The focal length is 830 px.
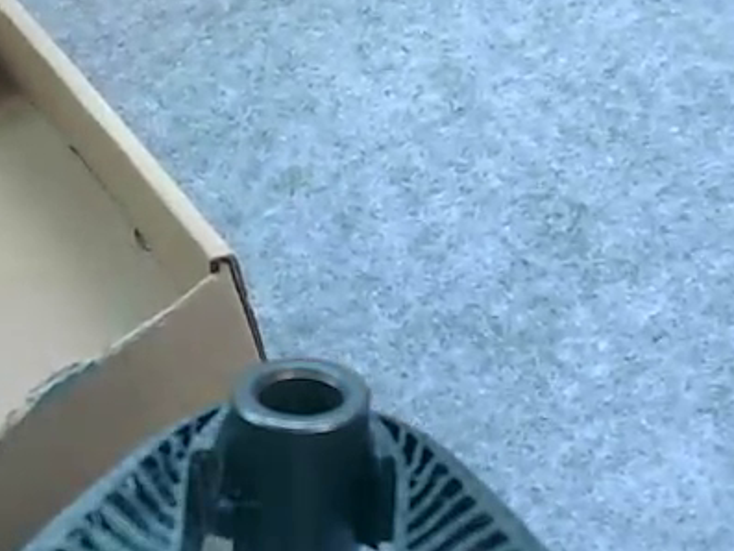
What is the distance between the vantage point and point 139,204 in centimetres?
19.5

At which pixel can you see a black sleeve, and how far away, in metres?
(294, 520), 0.116 metres

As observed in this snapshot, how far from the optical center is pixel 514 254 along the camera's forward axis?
0.715ft

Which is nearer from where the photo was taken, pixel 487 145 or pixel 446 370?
pixel 446 370

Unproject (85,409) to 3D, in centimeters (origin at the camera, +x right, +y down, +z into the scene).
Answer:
(-5.4, 2.6, 15.9)

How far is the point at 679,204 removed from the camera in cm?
22.4

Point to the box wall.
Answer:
(84,141)

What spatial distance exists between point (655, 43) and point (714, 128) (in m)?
0.04

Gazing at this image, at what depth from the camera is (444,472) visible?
112mm

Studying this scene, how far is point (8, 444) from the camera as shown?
0.15 m

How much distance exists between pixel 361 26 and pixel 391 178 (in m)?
0.06

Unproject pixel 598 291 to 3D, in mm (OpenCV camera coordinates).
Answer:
(58, 4, 211)

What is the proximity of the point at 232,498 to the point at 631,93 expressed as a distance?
0.598 feet

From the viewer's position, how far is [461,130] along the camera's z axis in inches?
9.54

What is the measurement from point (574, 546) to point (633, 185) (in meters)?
0.10

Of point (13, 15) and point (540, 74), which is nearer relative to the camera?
point (13, 15)

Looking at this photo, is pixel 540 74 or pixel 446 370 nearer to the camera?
pixel 446 370

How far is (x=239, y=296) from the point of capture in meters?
0.17

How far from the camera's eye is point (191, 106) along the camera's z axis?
25.4 cm
